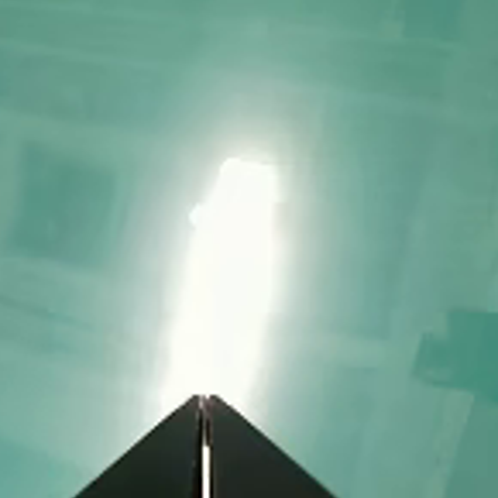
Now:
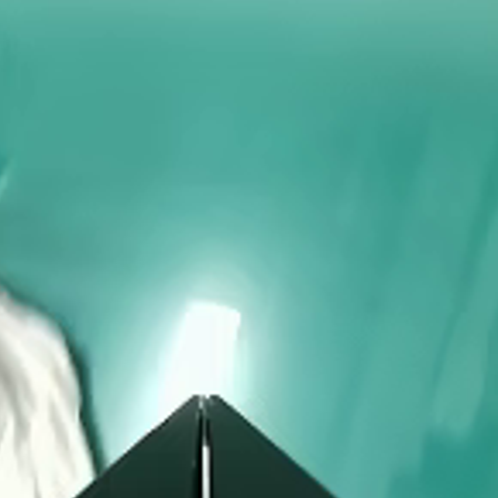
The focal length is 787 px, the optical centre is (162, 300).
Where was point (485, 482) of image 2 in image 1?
out of view
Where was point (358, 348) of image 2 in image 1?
[370, 164]
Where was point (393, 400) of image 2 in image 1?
[415, 224]
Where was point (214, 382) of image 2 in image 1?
[199, 225]
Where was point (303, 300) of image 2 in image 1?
[299, 112]
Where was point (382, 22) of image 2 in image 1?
out of view
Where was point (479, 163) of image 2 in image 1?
out of view
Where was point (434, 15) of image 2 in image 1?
out of view
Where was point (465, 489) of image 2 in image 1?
out of view
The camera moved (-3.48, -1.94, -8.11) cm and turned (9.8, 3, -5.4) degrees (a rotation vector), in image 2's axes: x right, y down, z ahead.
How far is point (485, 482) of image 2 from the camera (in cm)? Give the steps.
Match in image 1: out of view, so can't triangulate
Depth ≈ 43.0 cm
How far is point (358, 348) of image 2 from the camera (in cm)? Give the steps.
Match in image 1: (370, 164)
Lens distortion: small
With the camera's turn undone = (370, 164) rotated by (-9.8, -3, 5.4) degrees = (329, 318)
Shift in y = 318 − 348 = -30 px
Pixels from centre = 318 − 300 = 18 px
Depth = (focal length × move down − pixels from centre × move ahead) / shift = (787 × (-1.94) − 18 × (-8.11)) / (-30) = (-1526.78 − (-145.98)) / (-30) = -1380.8 / (-30) = 46.0 cm
